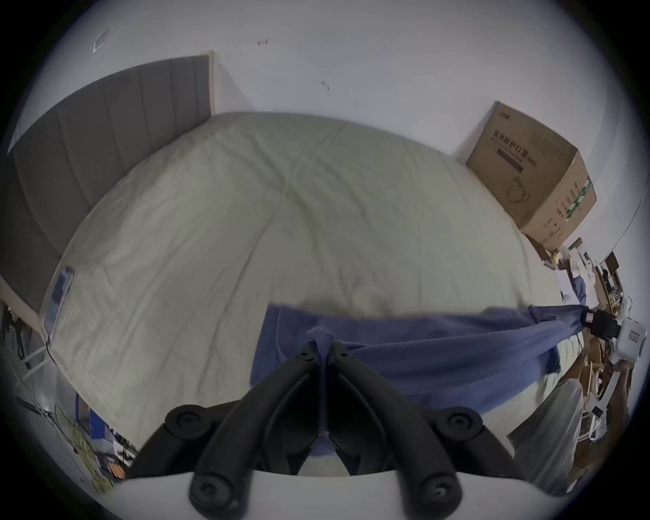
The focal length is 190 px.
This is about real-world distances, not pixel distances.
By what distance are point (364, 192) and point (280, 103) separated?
0.813 metres

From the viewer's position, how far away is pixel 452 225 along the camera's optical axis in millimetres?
382

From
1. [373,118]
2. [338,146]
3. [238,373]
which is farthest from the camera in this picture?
[373,118]

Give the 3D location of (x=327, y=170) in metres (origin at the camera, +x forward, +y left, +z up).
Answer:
(0.414, -0.004, 0.210)

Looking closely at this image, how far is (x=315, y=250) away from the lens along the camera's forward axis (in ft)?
0.876

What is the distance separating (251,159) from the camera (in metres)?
0.403

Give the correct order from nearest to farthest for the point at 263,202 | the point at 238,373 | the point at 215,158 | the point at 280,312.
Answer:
the point at 238,373
the point at 280,312
the point at 263,202
the point at 215,158

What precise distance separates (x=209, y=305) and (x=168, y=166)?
17.66 inches

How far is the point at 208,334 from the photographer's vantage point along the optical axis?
6.85 inches

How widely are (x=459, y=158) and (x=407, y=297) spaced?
1198 millimetres

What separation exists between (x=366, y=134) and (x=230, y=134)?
1.764ft

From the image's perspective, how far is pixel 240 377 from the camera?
6.16 inches

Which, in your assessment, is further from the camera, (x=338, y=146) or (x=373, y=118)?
(x=373, y=118)

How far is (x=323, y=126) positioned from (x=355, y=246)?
0.650 m

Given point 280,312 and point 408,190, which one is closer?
point 280,312

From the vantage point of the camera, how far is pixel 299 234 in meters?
0.280

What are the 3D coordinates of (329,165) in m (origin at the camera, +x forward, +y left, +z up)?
(0.433, -0.010, 0.234)

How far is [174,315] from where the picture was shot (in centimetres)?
17.6

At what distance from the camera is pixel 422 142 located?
2.864 feet

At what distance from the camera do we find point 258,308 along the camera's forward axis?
204 mm

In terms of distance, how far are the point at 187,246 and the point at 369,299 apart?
26.6cm

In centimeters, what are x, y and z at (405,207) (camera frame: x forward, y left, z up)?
(37.9, -17.1, 11.4)

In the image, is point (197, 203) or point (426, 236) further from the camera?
point (426, 236)
